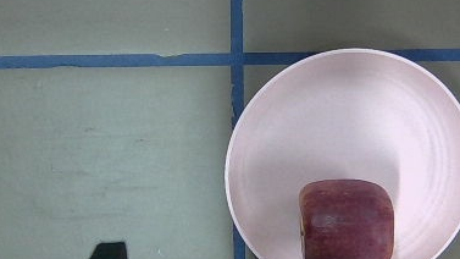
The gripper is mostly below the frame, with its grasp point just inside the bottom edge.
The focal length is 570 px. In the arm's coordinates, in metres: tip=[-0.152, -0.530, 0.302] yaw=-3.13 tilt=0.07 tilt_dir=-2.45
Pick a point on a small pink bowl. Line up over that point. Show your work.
Small pink bowl: at (347, 113)
Spot straight below the gripper: (261, 107)
Offset right in the image ~ 0.069 m
Offset up in the image ~ -0.009 m
Image right, in the arm's axes = (cos(yaw), sin(yaw)) = (cos(-3.13), sin(-3.13)) = (-1.000, -0.012)
Image up, in the arm's axes = (-sin(yaw), cos(yaw)) = (0.012, -1.000)
Move = offset right * image right + offset up * image up = 0.069 * (-1.000, -0.012) + (-0.009) * (0.012, -1.000) = (-0.069, 0.008) m
New position = tip + move = (-0.152, -0.530) + (-0.069, 0.008) = (-0.221, -0.522) m
Length of the move = sqrt((-0.069)**2 + 0.008**2) = 0.069 m
Lined up already (within 0.02 m)? 0.069 >= 0.02, so no
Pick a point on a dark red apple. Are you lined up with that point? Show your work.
Dark red apple: at (347, 213)
Spot straight below the gripper: (261, 107)
Offset right in the image ~ 0.057 m
Offset up in the image ~ -0.068 m
Image right, in the arm's axes = (cos(yaw), sin(yaw)) = (cos(-3.13), sin(-3.13)) = (-1.000, -0.012)
Image up, in the arm's axes = (-sin(yaw), cos(yaw)) = (0.012, -1.000)
Move = offset right * image right + offset up * image up = 0.057 * (-1.000, -0.012) + (-0.068) * (0.012, -1.000) = (-0.058, 0.067) m
New position = tip + move = (-0.152, -0.530) + (-0.058, 0.067) = (-0.210, -0.463) m
Length of the move = sqrt((-0.058)**2 + 0.067**2) = 0.089 m
Lined up (within 0.02 m)? 0.089 >= 0.02, so no
